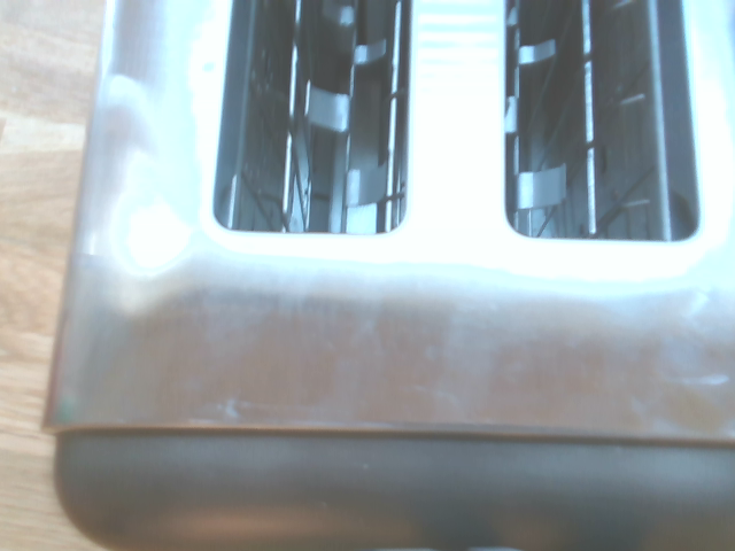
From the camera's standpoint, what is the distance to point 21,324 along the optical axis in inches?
12.16

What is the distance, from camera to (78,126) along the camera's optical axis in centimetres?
32.9

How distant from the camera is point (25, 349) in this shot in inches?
12.06

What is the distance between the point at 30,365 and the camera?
12.01 inches

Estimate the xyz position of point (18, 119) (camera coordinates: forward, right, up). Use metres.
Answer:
(0.330, -0.164, 0.070)

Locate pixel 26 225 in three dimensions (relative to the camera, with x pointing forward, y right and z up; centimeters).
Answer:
(31.8, -15.5, 2.0)

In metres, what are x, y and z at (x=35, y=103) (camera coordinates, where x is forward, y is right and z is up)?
(0.332, -0.158, 0.078)

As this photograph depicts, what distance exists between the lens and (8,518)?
0.290 metres

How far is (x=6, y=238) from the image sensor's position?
1.041 feet

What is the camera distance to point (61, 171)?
12.76 inches

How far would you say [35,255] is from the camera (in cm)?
31.5

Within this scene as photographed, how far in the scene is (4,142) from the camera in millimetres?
328
